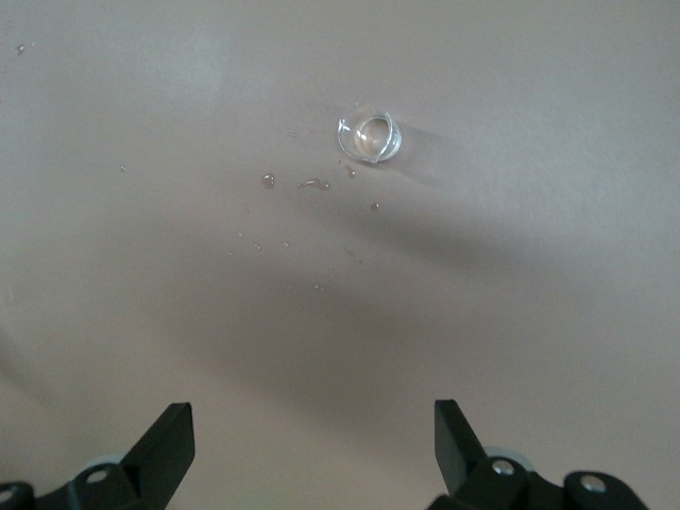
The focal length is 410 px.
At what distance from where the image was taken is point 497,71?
1.230 ft

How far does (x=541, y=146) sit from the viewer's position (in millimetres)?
372

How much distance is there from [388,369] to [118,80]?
0.49m

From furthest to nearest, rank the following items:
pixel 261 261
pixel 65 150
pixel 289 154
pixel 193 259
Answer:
pixel 65 150
pixel 193 259
pixel 261 261
pixel 289 154

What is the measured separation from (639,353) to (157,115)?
1.903 ft

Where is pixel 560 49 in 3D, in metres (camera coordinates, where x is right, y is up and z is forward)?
(0.191, 0.181, 0.356)

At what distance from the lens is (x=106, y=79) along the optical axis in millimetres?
526

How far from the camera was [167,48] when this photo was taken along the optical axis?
48.9 centimetres

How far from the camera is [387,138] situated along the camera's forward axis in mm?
417

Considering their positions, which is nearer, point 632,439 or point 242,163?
point 632,439

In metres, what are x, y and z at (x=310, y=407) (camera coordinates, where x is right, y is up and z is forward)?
(-0.038, -0.181, 0.493)

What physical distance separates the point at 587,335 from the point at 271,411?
364mm

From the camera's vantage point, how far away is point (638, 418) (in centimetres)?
37.6

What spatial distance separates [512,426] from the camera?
1.363ft

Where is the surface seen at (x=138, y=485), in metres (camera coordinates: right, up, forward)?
(-0.056, -0.062, 0.111)

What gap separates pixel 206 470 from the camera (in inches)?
22.21

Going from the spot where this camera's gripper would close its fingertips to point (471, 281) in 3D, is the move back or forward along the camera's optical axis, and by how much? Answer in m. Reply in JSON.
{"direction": "forward", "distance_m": 0.246}

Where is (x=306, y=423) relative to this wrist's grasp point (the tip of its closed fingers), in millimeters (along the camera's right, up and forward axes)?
(-33, -143, 335)

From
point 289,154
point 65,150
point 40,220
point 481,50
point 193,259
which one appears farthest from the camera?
point 40,220

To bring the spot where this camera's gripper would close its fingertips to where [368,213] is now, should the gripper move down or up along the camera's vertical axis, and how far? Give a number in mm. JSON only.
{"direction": "up", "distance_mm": 106}

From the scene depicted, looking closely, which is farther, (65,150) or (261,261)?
(65,150)

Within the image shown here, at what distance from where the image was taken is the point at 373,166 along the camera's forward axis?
426mm

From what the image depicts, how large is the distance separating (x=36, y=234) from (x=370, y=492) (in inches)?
23.51

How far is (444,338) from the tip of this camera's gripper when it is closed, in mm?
289

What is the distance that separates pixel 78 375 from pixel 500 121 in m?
0.68

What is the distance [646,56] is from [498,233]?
18.4 centimetres

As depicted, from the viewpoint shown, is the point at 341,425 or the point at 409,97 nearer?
the point at 409,97
